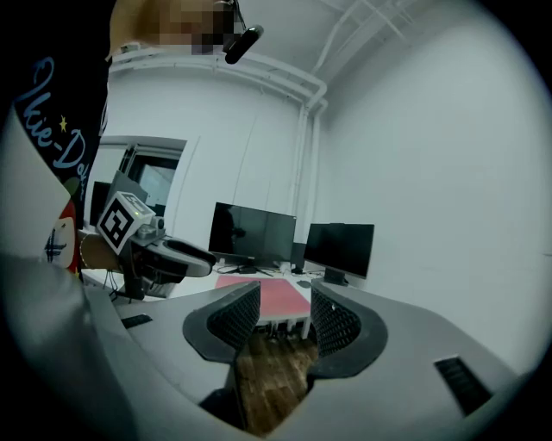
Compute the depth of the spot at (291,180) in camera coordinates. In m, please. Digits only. 1.286
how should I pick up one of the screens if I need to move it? Hold it by the frame and stand with both hands, and avoid pressing on the panel.
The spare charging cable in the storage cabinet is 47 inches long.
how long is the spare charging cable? 47 inches
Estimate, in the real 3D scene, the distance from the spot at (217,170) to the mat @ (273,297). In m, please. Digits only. 1.114
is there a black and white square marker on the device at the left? Yes, there's a black and white square marker on it.
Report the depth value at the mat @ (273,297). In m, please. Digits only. 0.584
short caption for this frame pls Gripper view of an office workspace
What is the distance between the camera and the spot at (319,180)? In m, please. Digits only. 1.417
